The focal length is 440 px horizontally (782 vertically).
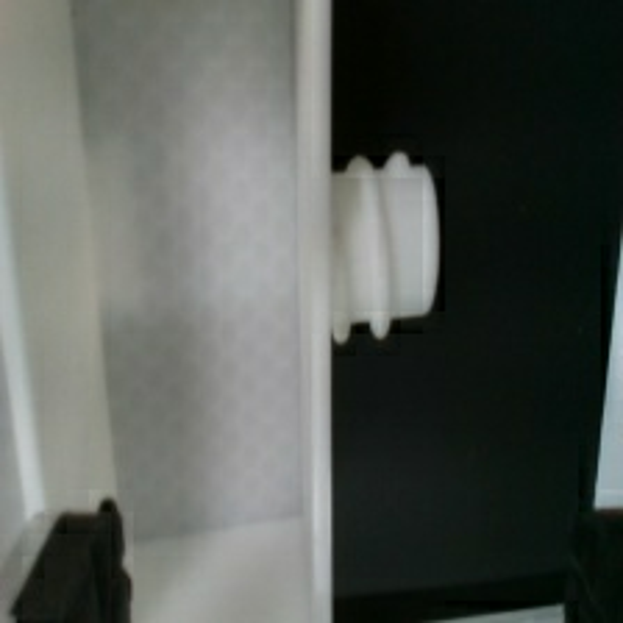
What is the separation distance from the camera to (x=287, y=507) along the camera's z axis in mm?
146

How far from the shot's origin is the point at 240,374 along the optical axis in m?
0.137

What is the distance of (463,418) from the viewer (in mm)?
151

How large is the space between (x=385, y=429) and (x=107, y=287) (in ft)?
0.296

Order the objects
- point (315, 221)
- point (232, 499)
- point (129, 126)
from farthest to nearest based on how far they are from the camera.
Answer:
point (232, 499) → point (129, 126) → point (315, 221)

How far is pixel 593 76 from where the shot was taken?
0.443 feet

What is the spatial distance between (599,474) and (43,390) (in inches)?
6.97

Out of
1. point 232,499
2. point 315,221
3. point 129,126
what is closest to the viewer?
point 315,221

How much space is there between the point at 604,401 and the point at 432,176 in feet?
0.266

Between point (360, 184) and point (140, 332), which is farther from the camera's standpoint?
point (140, 332)

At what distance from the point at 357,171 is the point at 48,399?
75 millimetres

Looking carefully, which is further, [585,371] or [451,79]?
[585,371]

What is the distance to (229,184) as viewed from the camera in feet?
0.417

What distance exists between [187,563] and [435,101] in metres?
0.109

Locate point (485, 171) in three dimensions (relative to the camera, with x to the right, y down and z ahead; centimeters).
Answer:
(5.3, -2.4, 13.7)

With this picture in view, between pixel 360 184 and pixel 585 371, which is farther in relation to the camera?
pixel 585 371

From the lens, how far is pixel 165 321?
132mm

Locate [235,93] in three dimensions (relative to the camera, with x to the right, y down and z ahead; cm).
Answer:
(-2.3, -3.4, 12.3)

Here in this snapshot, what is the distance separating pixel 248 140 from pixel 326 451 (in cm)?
5.7

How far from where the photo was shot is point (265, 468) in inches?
5.65

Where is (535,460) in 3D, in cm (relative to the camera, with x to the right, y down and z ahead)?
(7.8, 3.1, 15.7)

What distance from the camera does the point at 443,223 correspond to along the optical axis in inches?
5.43

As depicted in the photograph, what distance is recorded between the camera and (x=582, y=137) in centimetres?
13.8
